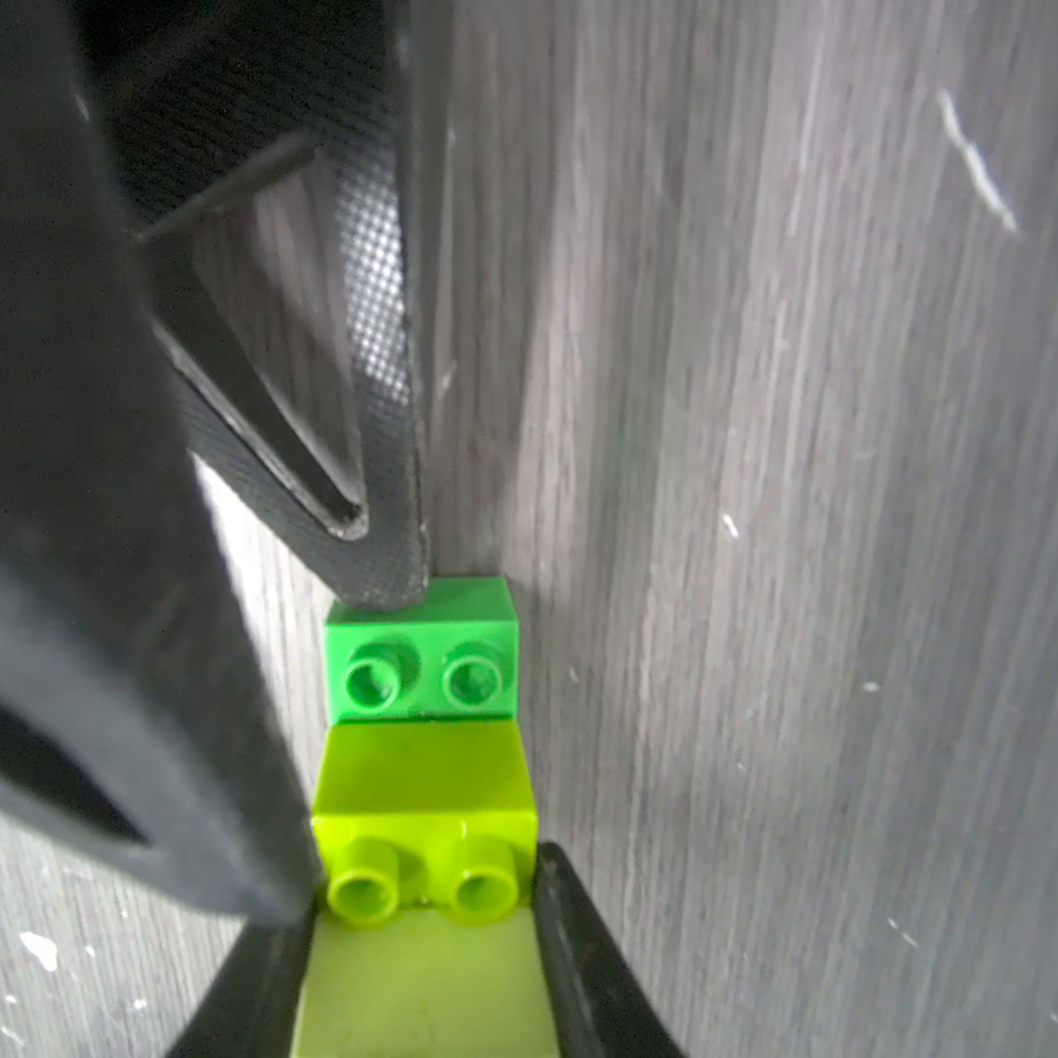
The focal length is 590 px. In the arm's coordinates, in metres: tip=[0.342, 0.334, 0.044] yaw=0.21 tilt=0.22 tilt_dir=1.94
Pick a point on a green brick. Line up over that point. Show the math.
Green brick: at (427, 663)
Where the gripper would land: (451, 870)
Gap right in the picture ≈ -0.005 m
Gap up in the picture ≈ 0.030 m
Picture right, in the arm's axes = (cos(yaw), sin(yaw)) = (cos(0.21), sin(0.21)) = (0.978, 0.208)
Picture up, in the arm's axes = (-sin(yaw), cos(yaw)) = (-0.208, 0.978)
Move = gap right × picture right + gap up × picture up = -0.005 × (0.978, 0.208) + 0.030 × (-0.208, 0.978) = (-0.011, 0.028) m
New position = tip + move = (0.342, 0.334) + (-0.011, 0.028) = (0.331, 0.362) m
Distance to move = √((-0.011)² + 0.028²) = 0.030 m
Lined up to begin with (within 0.02 m)? 0.030 ≥ 0.02, so no
